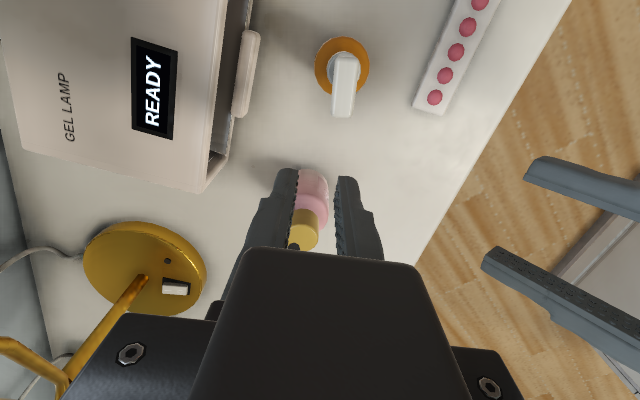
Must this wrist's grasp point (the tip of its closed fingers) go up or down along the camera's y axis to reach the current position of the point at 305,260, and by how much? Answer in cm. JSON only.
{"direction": "down", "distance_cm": 1.8}

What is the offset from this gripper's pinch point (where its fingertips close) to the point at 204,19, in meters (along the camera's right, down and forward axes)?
(-0.071, -0.106, 0.016)

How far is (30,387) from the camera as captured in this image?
0.43 metres

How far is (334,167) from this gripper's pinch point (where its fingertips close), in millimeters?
157

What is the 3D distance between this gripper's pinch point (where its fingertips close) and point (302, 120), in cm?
14.9

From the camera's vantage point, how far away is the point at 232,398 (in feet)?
0.09

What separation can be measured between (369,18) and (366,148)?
118 millimetres

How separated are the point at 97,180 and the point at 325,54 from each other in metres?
0.30

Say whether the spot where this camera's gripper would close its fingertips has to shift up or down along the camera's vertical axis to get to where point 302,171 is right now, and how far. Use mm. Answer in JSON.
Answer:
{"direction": "up", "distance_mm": 22}

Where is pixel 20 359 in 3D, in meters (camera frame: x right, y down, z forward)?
(-0.204, 0.109, 0.199)

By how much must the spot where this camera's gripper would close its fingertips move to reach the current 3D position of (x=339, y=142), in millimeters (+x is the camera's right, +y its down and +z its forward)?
(23, -52, 140)

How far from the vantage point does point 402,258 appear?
0.38 m

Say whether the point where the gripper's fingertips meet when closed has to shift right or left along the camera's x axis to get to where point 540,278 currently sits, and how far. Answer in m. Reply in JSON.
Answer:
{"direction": "right", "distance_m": 0.113}

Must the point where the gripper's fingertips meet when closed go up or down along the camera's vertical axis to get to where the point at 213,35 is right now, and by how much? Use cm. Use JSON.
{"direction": "up", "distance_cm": 9.8}

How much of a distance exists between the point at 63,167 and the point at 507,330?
78.08 inches

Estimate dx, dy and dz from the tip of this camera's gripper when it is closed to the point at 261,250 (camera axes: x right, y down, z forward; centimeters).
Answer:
(-0.8, 1.7, -12.0)

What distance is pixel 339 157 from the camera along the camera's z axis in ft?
1.04

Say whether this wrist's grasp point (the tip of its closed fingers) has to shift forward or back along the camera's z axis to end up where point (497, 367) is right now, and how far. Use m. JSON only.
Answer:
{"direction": "back", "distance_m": 0.108}

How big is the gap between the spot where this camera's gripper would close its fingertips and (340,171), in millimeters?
160

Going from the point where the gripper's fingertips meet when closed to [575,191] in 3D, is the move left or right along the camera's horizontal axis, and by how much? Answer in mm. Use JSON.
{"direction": "right", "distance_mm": 111}
